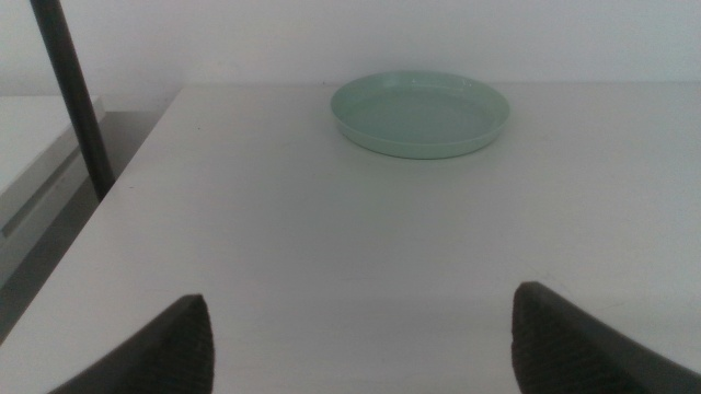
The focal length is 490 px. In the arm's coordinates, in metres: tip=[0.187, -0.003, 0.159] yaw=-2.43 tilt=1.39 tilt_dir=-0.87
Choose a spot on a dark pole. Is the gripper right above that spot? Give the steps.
Dark pole: pixel (75, 99)
Going straight down, the gripper lands: below the picture
Error right in the picture ≈ -0.218 m
Error up in the picture ≈ 0.297 m
Picture right, in the arm's axes = (cos(yaw), sin(yaw)) = (cos(-2.43), sin(-2.43)) = (-0.757, -0.653)
Picture up, in the arm's axes = (-sin(yaw), cos(yaw)) = (0.653, -0.757)
Move = error right × picture right + error up × picture up = -0.218 × (-0.757, -0.653) + 0.297 × (0.653, -0.757) = (0.359, -0.082) m
Goal = tip + move = (0.187, -0.003) + (0.359, -0.082) = (0.546, -0.085) m
Distance to move = √(0.359² + (-0.082)²) = 0.368 m
Lined up (within 0.02 m)? 0.368 ≥ 0.02, so no
